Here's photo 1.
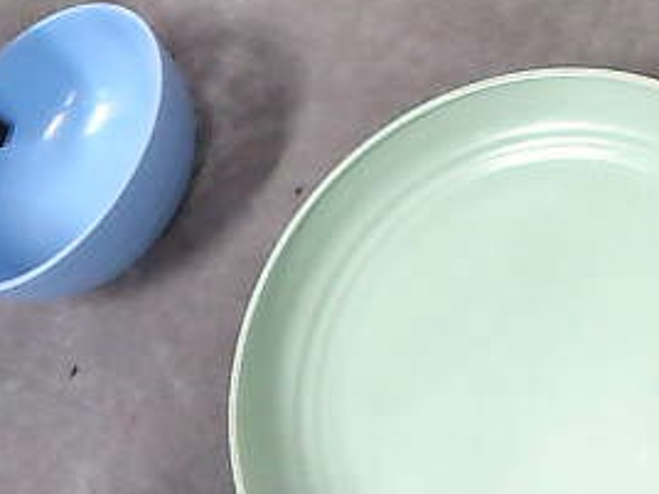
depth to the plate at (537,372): 14.1 inches
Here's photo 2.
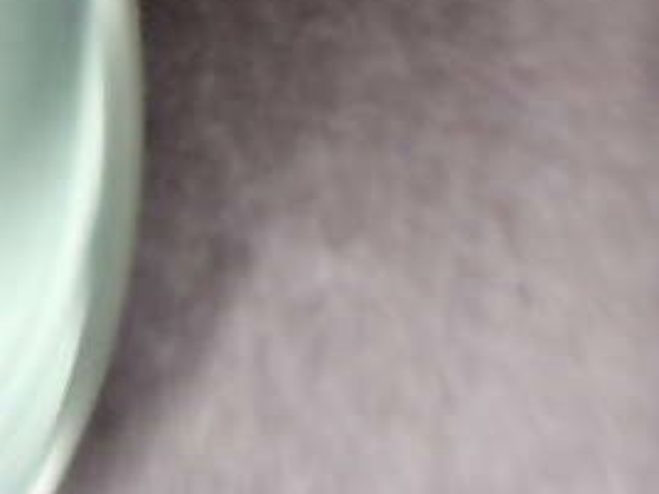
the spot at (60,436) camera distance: 5.6 inches
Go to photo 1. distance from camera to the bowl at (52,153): 19.9 inches
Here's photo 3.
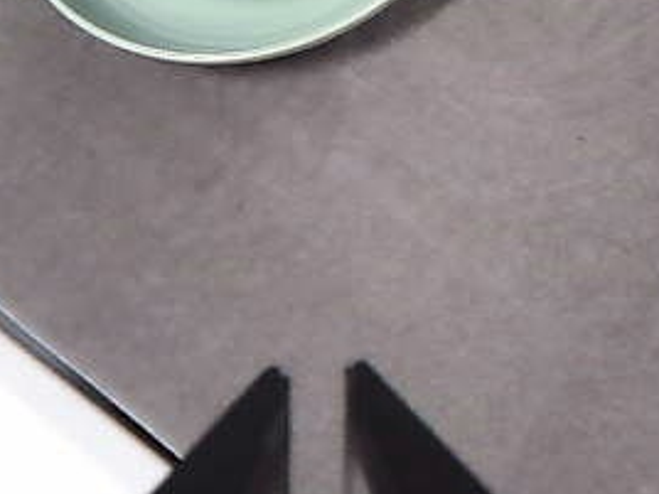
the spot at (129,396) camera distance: 15.4 inches
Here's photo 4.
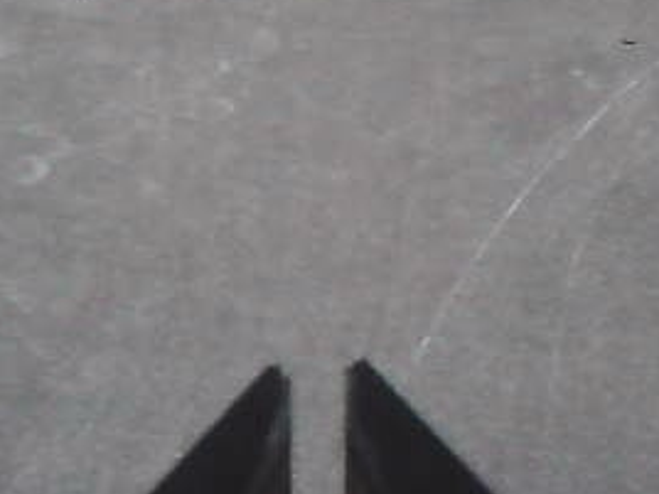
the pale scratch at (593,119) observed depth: 16.0 inches
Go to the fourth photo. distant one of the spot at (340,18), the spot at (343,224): The spot at (340,18)
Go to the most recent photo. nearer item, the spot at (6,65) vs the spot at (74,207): The spot at (74,207)
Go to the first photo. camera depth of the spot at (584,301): 14.2 inches
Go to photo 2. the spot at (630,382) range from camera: 5.4 inches
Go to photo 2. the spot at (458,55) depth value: 5.3 inches
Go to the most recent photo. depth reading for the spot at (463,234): 13.5 inches
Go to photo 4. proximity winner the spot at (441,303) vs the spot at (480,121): The spot at (441,303)
